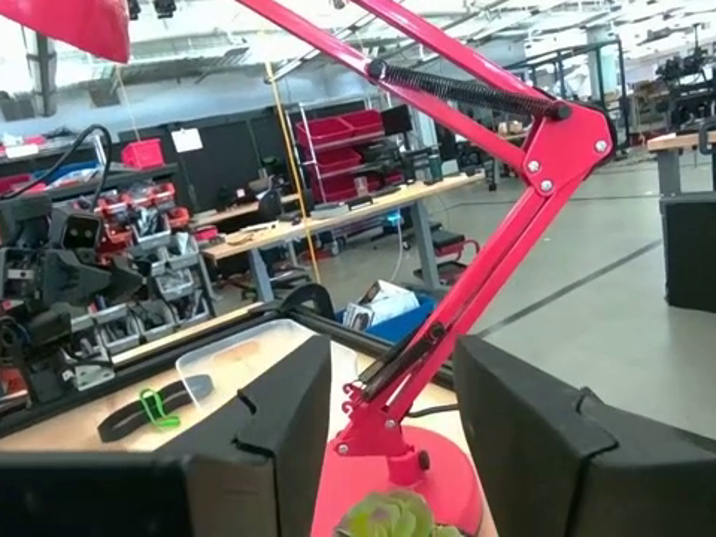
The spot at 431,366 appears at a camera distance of 0.31 m.
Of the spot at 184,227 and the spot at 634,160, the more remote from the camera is the spot at 634,160.
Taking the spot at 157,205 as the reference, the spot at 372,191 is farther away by 1.26 m.
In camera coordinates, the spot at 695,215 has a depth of 2.24 m.
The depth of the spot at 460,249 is 3.51 m.
